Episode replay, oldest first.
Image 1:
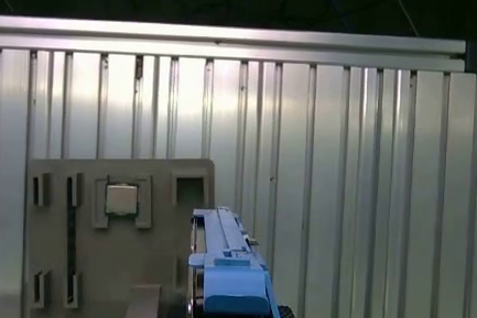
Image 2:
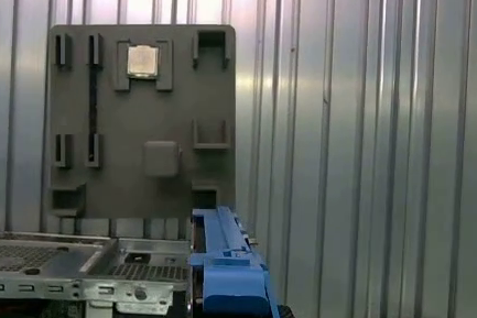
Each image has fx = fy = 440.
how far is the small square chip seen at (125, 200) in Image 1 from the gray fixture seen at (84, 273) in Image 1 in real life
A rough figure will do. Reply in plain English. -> Close to 4 inches.
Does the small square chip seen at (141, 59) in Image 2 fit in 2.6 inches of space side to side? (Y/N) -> Y
